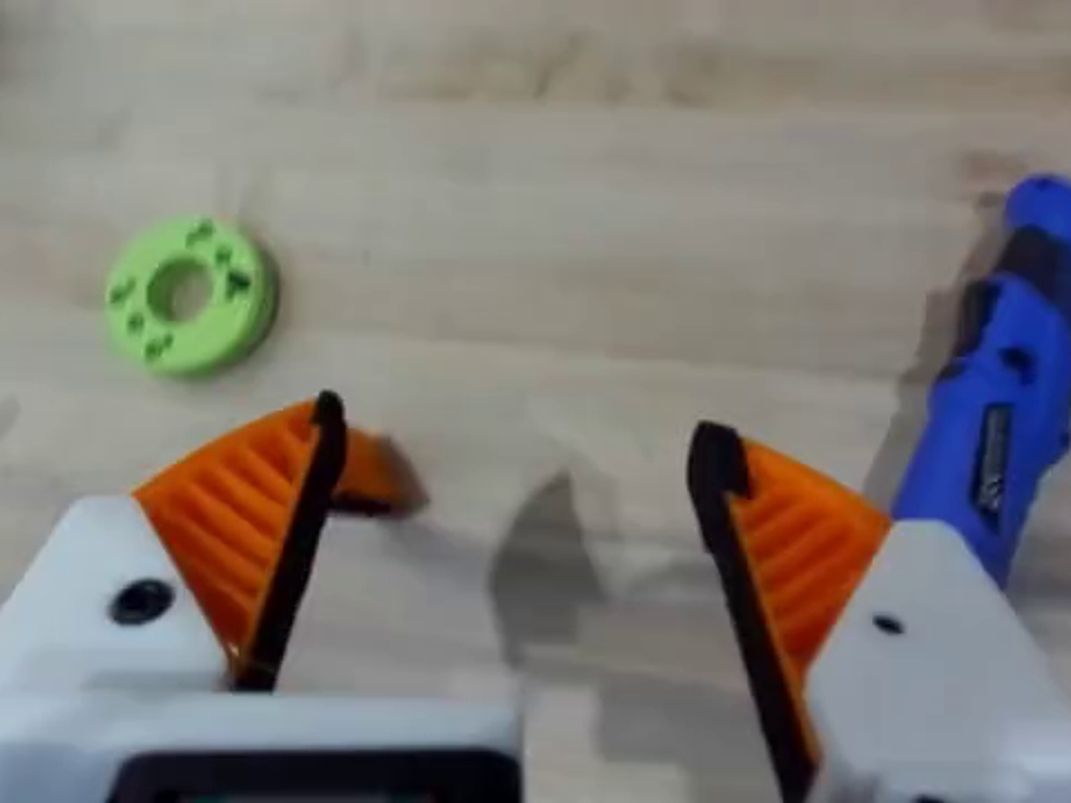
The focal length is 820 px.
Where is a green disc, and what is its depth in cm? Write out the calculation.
Pixel: (193, 259)
Opposite edges: (131, 355), (246, 240)
Apparent size = √((246 − 131)² + (355 − 240)²) = 163 px
Physical size ≈ 8.3 cm
Depth = focal length × physical size / apparent size = 820 × 8.3 / 163 = 41.8 cm
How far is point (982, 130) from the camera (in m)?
0.39
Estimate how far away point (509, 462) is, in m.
0.39
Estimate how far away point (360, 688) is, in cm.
38.2
